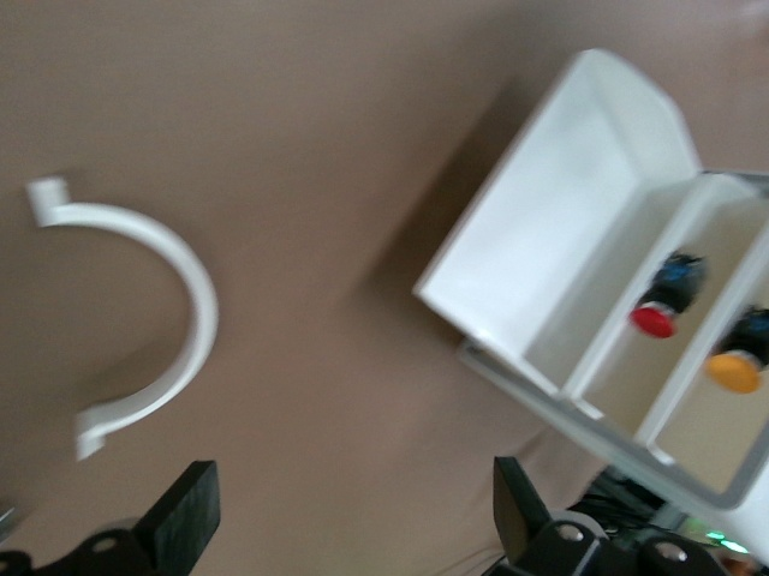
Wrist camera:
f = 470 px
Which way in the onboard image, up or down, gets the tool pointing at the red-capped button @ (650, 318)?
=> up
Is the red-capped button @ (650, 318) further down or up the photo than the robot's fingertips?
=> up
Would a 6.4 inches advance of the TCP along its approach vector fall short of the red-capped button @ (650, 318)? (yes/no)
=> yes
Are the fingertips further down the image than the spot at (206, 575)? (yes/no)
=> no
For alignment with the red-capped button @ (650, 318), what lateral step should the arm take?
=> right: 9.4 inches
